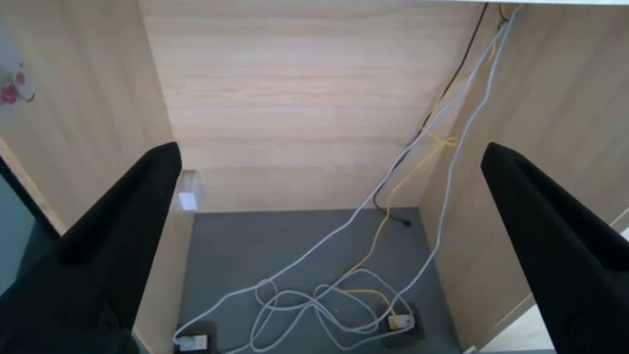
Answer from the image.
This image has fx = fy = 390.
<question>i need the depth for the counter at pixel (294,91)
A rough figure will do.</question>
<answer>936 millimeters</answer>
<question>Camera-to-point (63,51) range? A rough figure will do.</question>
<answer>491 millimeters</answer>
<question>Do you think point (254,330) or point (614,98) is closer to the camera?</question>
<answer>point (614,98)</answer>
<question>Let me check the distance from the counter at pixel (294,91) to point (63,51). A rough figure will do.</question>
<answer>519 millimeters</answer>
<question>Say the depth of point (274,327). A rough figure will do.</question>
<answer>1056 millimeters</answer>
<question>What is the distance between the camera and point (450,116)? A rough figure will do.</question>
<answer>1023 millimeters</answer>
<question>How distant is point (450,116) from point (614,98)? A rough figure will do.</question>
<answer>429 millimeters</answer>
<question>Range to point (197,246)? A rough figure will do.</question>
<answer>1176 millimeters</answer>
